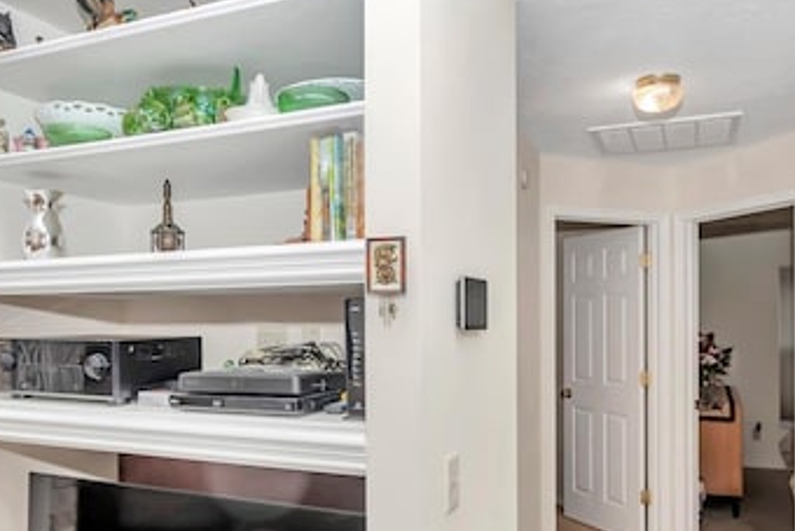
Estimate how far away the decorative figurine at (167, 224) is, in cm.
193.0
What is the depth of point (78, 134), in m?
1.917
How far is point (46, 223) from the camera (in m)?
1.992
